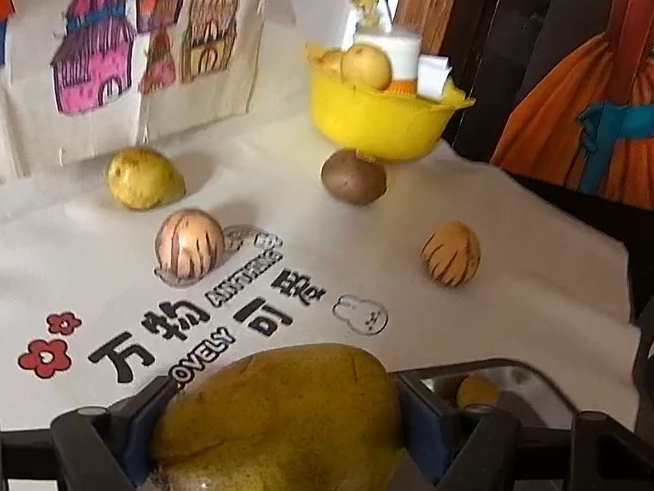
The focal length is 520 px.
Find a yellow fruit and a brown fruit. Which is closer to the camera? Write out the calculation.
Yellow fruit: pixel (142, 177), depth ≈ 38.8 cm
Brown fruit: pixel (354, 177), depth ≈ 48.5 cm
Comparison: 38.8 < 48.5
Answer: yellow fruit
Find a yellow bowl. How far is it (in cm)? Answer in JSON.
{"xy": [378, 120], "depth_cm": 55.3}
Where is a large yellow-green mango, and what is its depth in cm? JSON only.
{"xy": [281, 434], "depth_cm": 11.2}
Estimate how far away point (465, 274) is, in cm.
40.7
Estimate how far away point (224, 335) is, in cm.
32.4
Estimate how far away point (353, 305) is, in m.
0.378
